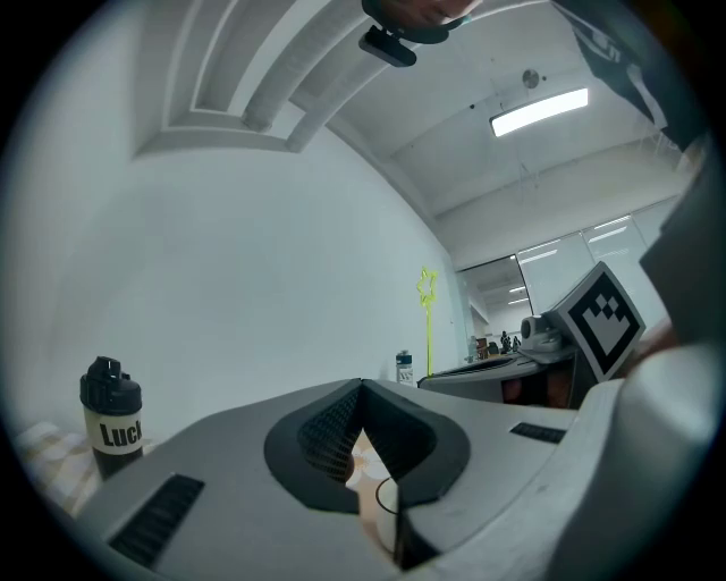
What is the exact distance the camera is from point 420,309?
3.829 ft

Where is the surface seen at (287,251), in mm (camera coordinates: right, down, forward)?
(-252, -130, 532)

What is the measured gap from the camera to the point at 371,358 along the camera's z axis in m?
0.691

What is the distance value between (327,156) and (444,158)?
209.8cm

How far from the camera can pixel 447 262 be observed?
2.284 meters

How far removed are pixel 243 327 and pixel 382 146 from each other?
7.764 ft

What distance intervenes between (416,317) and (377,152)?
2043 millimetres

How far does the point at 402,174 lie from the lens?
7.426 ft

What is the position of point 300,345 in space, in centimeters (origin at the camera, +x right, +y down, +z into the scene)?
(-19.1, 16.6, 48.4)

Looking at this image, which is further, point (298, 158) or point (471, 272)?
point (471, 272)

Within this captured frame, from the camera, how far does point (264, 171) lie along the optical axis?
52.4 centimetres

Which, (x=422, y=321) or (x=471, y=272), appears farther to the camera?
(x=471, y=272)

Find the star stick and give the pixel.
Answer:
(427, 311)

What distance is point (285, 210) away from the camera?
560mm

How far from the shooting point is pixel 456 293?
2190mm

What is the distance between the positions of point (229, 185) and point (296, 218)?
0.260 meters

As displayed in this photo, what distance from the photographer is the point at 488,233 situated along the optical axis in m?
2.432

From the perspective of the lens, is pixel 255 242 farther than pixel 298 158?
No
